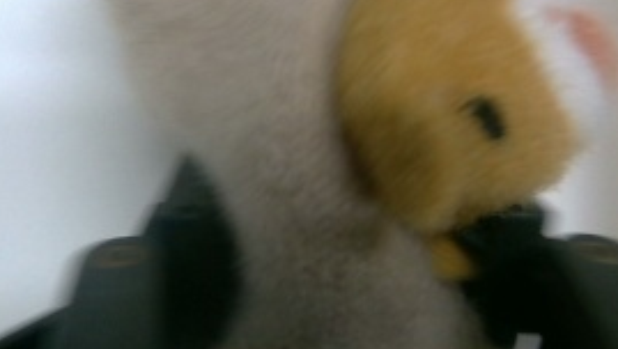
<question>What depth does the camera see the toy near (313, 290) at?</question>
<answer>7.7 cm or so.</answer>
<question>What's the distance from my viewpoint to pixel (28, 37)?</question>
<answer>Close to 10.9 cm.</answer>
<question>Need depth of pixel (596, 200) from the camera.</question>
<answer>Estimated at 14.8 cm.</answer>
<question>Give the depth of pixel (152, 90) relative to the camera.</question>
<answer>It's about 9.7 cm away.</answer>
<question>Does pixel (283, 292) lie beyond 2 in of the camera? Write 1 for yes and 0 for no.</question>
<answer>1</answer>
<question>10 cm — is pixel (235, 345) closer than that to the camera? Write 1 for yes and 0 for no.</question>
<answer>1</answer>
